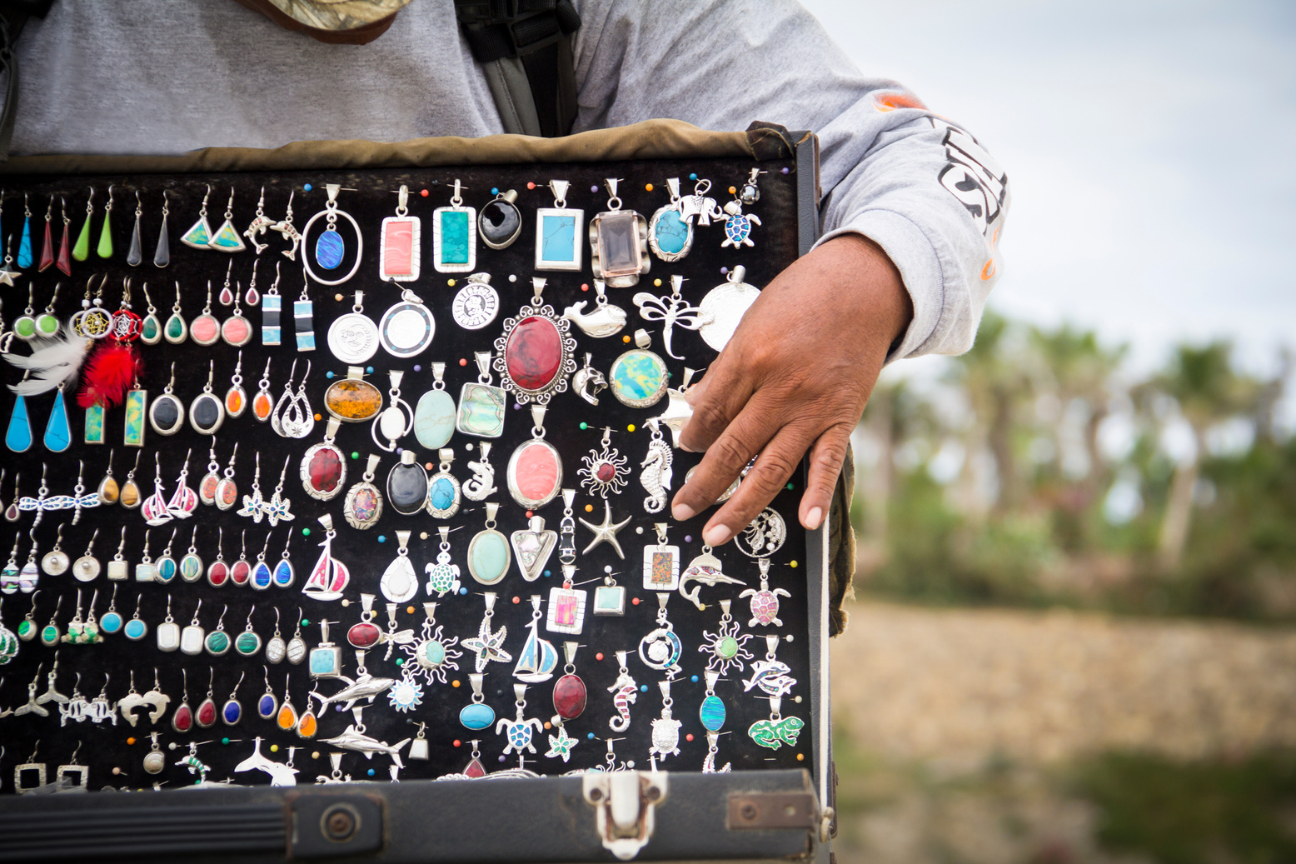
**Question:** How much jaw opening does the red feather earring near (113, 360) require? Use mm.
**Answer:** 28

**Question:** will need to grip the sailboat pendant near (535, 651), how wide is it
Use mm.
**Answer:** 19

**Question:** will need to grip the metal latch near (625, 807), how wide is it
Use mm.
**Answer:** 40

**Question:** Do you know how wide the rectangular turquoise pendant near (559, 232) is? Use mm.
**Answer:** 24

